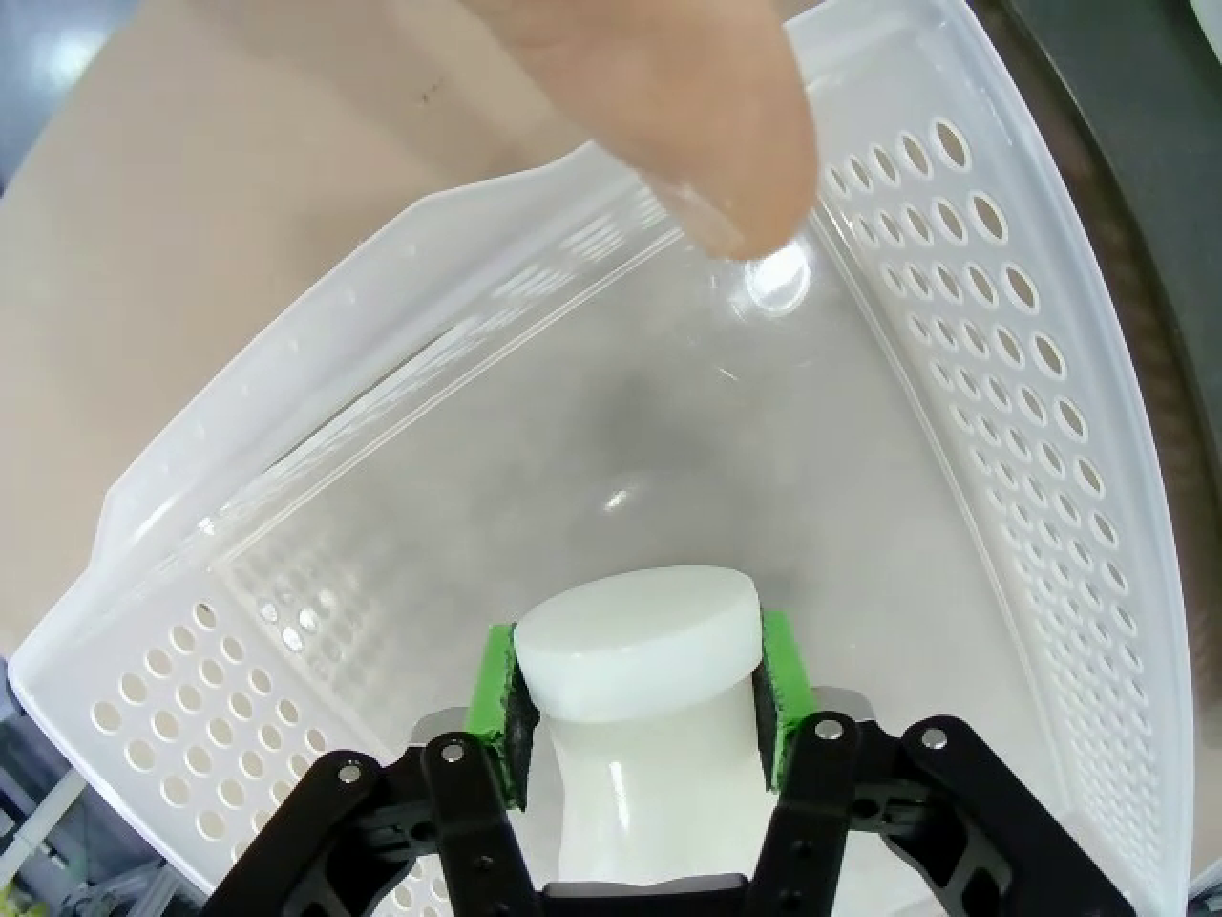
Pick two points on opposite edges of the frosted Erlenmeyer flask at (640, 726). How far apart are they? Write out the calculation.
True span ≈ 4.1 cm
Edges: (551, 737), (754, 714)
Span in the image = sqrt((754 - 551)^2 + (737 - 714)^2) = 204 px
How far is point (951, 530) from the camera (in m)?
0.165
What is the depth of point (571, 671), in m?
0.125
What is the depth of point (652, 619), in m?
0.129
